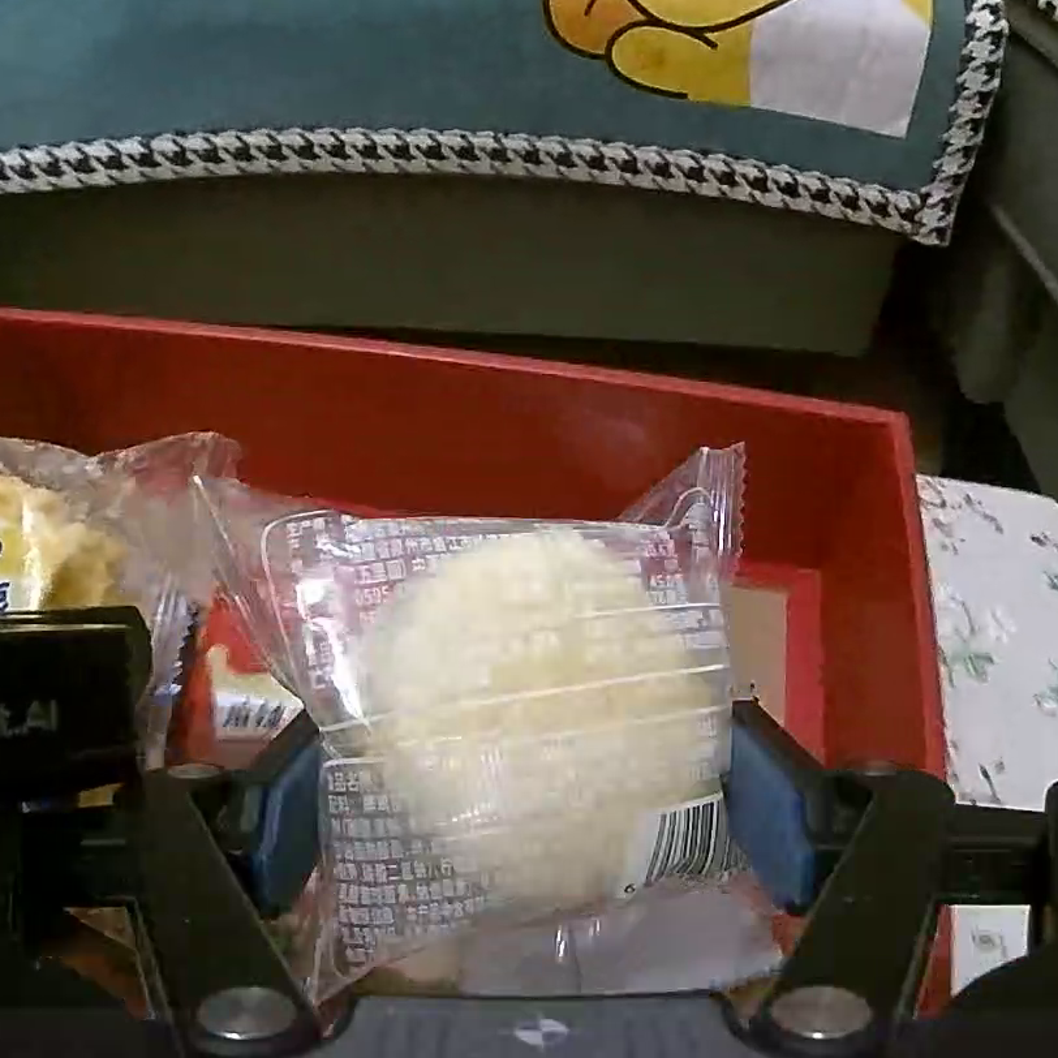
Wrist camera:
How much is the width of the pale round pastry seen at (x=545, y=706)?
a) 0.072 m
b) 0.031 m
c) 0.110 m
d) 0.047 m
d)
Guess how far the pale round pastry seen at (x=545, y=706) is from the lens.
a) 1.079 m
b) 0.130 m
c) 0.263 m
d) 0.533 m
b)
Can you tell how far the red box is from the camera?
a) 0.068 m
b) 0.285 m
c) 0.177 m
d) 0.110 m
b)
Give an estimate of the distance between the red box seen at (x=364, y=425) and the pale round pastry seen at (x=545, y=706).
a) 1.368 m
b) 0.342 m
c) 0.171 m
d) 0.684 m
c)
